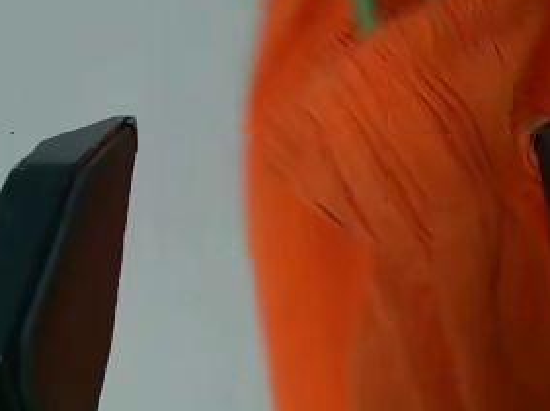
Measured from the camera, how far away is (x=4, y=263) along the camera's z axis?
68 millimetres

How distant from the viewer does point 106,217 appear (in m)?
0.085

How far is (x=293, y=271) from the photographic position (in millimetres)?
225

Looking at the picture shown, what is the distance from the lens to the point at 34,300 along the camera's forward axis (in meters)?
0.066

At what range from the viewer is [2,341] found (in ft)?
0.206

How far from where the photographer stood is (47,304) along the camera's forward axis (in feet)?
0.222

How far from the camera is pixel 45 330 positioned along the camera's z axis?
6.8 cm

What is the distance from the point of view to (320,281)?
216mm

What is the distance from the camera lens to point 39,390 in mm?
67
